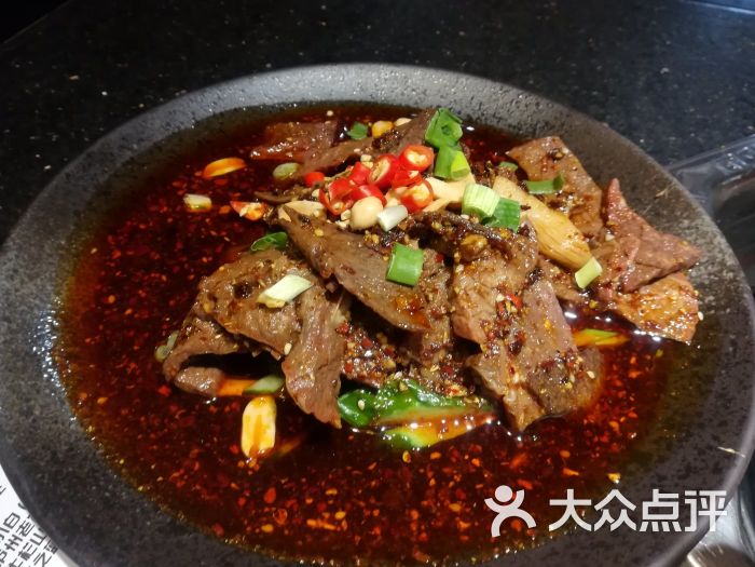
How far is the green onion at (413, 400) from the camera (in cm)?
18.4
